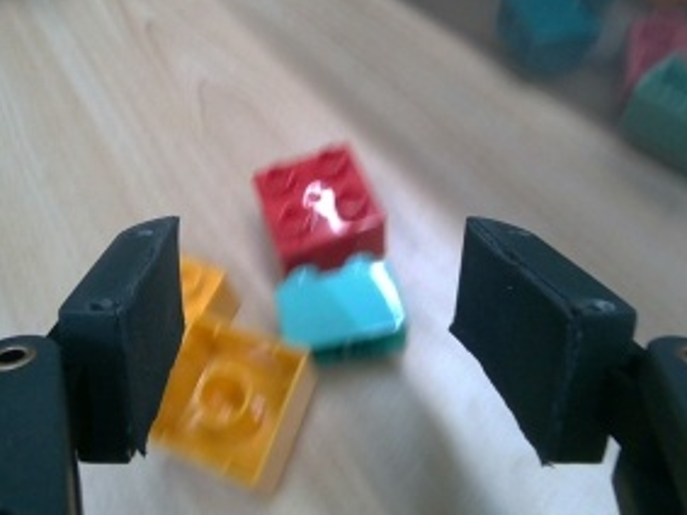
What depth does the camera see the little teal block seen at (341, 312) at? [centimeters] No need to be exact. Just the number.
14
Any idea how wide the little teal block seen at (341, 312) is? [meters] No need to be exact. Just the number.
0.03
